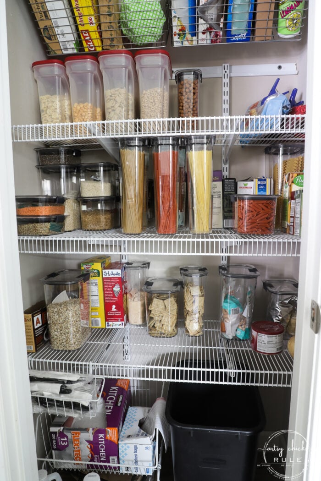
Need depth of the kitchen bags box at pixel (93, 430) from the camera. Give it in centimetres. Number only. 108.1
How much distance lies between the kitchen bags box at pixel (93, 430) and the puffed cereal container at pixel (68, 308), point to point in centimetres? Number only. 39.6
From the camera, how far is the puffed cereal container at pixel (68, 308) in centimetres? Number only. 105.4
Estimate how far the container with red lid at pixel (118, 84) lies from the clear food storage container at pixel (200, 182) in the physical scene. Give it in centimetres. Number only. 37.6
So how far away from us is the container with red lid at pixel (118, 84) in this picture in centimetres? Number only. 101.5
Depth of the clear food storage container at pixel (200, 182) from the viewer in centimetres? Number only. 100.3
